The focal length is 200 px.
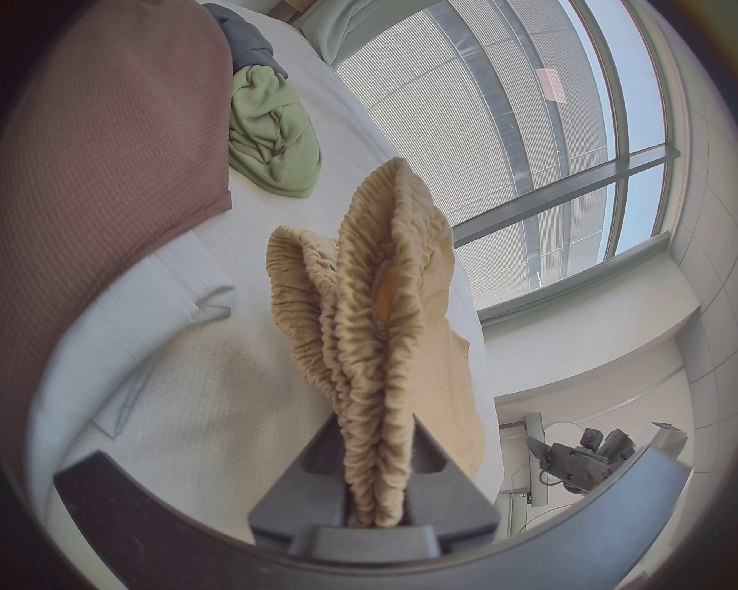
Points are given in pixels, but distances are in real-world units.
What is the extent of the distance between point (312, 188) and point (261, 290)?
11.2 centimetres

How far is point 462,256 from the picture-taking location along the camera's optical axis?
149.2 cm

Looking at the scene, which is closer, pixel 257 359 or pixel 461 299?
pixel 257 359

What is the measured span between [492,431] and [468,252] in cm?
127.3

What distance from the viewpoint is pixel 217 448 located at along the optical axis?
60mm

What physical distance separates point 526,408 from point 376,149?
2.660 meters

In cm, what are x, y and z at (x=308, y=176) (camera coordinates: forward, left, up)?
(14.7, 5.0, 9.9)

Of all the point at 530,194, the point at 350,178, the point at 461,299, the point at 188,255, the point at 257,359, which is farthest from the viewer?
the point at 530,194

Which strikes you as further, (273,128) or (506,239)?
(506,239)

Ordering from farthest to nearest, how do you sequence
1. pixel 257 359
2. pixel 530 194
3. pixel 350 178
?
pixel 530 194
pixel 350 178
pixel 257 359

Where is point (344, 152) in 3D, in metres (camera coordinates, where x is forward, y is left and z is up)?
(0.264, 0.037, 0.220)

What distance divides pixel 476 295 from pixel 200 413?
2041 millimetres

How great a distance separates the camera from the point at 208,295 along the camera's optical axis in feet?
0.238

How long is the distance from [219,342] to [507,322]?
226.5cm

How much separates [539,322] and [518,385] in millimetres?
642

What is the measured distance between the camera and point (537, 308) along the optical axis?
1603 mm

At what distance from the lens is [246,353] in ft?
0.291

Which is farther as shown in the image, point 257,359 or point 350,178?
point 350,178

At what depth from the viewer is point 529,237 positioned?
1320mm

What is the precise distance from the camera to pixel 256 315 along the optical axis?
3.90 inches

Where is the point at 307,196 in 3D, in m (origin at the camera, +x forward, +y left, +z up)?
(0.163, 0.055, 0.090)

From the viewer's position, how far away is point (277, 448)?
0.081 metres

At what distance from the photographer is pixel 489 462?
0.462 m
